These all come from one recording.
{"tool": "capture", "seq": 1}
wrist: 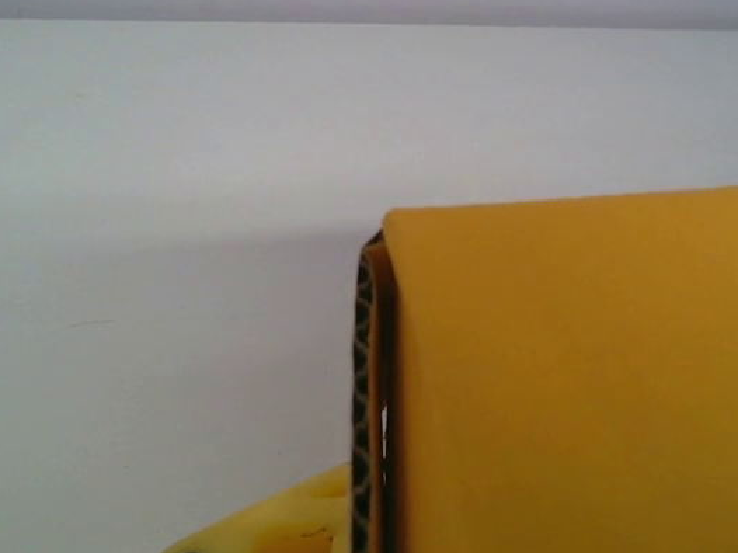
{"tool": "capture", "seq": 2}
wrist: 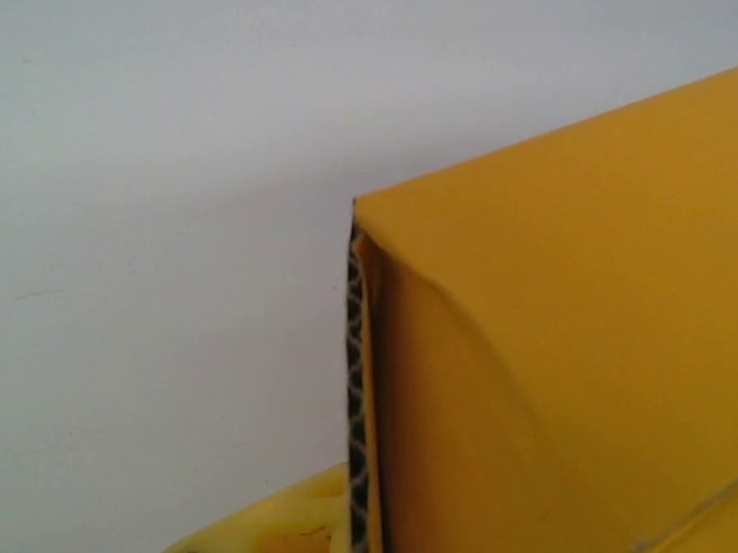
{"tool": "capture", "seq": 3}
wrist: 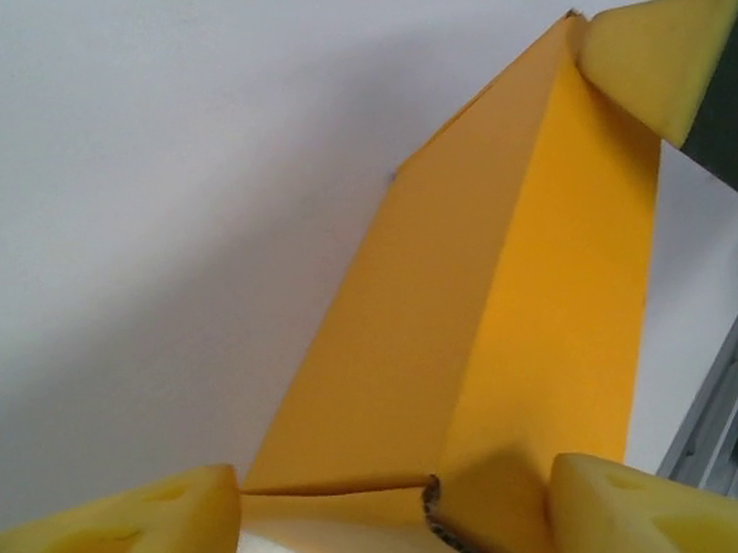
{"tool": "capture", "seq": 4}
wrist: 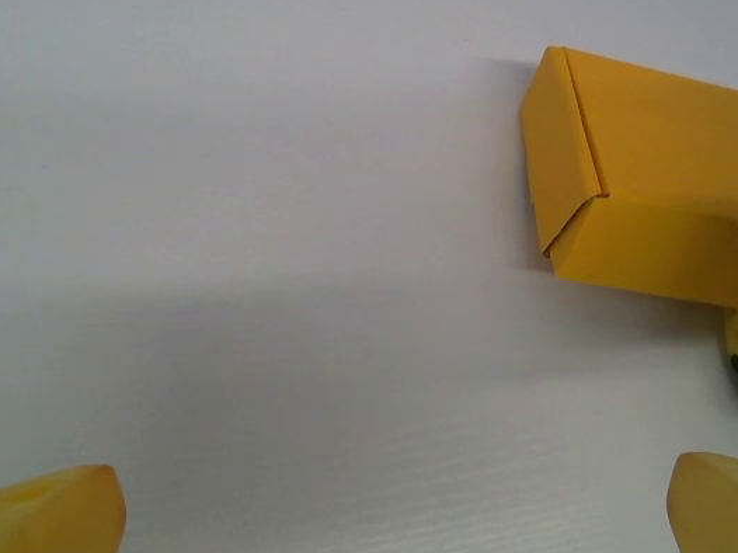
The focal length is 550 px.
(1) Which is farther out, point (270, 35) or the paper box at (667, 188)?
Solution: point (270, 35)
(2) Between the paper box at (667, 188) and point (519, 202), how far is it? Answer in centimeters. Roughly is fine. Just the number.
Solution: 8
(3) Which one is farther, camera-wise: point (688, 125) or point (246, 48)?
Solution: point (246, 48)
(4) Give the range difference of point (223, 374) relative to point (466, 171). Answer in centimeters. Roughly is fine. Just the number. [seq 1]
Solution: -11
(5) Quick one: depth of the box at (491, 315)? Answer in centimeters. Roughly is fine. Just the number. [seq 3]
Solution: 10
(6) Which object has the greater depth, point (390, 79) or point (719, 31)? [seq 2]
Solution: point (719, 31)
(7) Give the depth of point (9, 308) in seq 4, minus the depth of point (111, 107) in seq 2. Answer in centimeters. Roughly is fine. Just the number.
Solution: -12
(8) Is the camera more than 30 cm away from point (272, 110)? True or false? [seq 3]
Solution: False.
